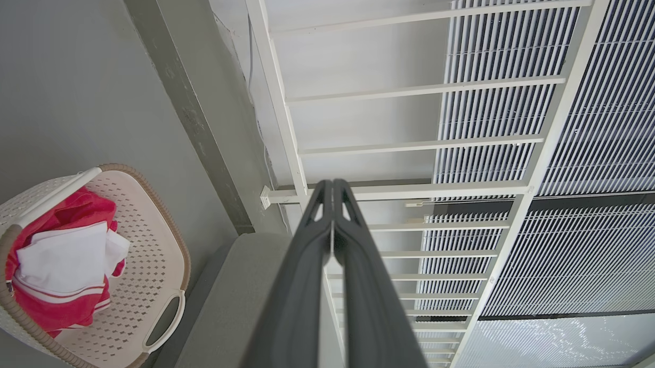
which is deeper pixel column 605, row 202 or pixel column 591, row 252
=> Pixel column 591, row 252.
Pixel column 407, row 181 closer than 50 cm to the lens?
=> No.
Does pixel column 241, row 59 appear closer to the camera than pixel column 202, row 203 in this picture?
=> No.
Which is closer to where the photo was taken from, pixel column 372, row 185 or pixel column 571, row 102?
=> Pixel column 571, row 102.
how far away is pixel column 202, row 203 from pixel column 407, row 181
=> ~81.7 cm.
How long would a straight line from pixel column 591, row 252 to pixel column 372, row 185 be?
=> ~102.0 cm.
